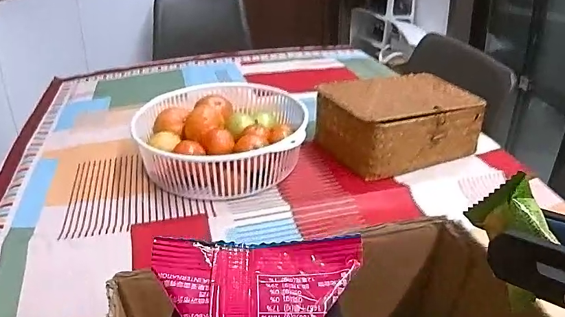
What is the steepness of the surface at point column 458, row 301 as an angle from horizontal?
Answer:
Around 88 degrees
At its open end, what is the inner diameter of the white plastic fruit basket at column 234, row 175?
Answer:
Around 25 centimetres
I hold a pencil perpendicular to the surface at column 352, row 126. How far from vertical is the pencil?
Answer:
Around 89 degrees
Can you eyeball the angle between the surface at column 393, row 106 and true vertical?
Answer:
Around 88 degrees
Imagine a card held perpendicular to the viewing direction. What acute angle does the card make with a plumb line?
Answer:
Around 30 degrees
